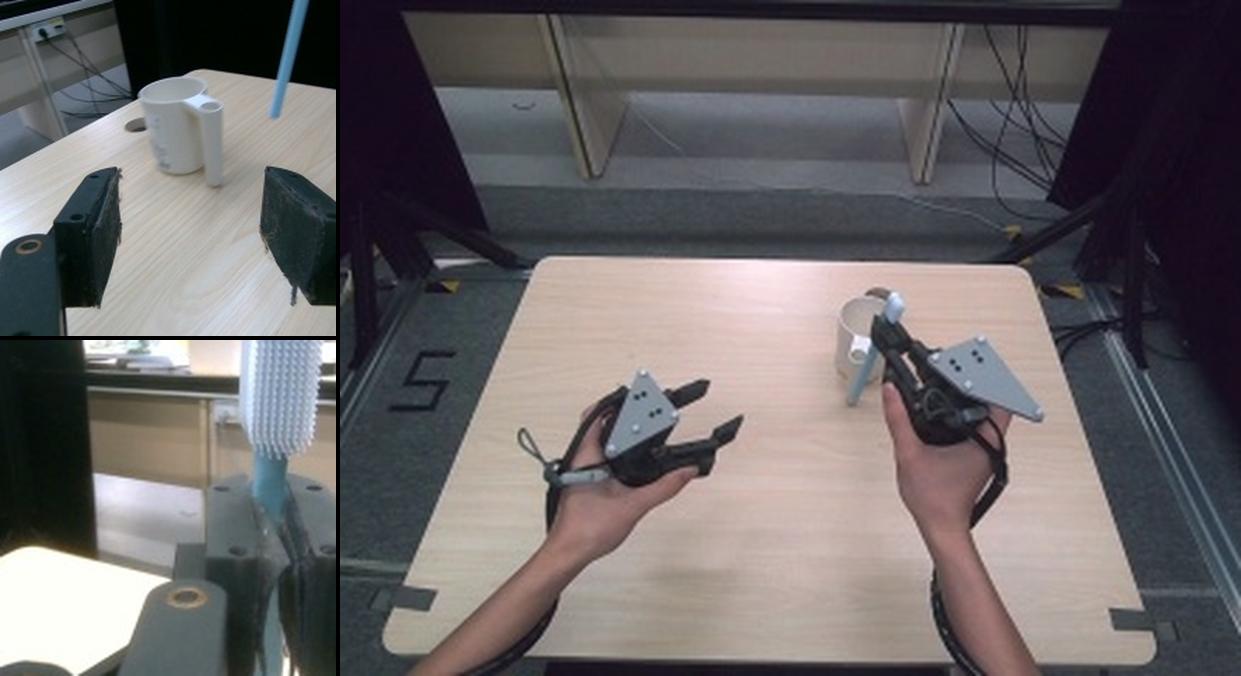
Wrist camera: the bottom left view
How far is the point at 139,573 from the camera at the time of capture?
0.607 meters

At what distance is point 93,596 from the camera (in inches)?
22.25

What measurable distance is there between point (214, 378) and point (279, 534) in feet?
3.628

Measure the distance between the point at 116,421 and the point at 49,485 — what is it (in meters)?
0.483

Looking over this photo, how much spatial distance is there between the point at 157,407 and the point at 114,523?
2.684 ft

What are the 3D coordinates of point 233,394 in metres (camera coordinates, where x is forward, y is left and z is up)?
(1.129, -0.152, 0.262)

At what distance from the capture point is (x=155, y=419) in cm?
177.7

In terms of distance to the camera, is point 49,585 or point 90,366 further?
point 90,366

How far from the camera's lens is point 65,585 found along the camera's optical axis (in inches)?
23.42

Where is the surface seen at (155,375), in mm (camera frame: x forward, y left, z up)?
(1212, 28, 322)

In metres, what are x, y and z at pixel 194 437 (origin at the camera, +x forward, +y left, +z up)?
(1.716, -0.095, 0.242)

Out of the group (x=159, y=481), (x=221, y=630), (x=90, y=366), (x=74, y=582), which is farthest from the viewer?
(x=159, y=481)

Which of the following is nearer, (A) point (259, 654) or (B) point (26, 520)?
(A) point (259, 654)

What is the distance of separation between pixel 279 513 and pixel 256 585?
0.72 inches

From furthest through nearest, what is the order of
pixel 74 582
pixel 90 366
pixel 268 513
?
pixel 90 366
pixel 74 582
pixel 268 513

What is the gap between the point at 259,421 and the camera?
0.271 feet

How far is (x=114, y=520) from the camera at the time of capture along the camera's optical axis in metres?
2.465

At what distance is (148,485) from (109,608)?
7.755ft

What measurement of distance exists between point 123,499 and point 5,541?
1.163 meters

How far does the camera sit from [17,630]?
0.512 m

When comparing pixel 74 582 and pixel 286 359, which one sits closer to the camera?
pixel 286 359

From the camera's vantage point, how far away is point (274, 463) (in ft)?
0.285

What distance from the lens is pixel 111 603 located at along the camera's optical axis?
1.800 ft
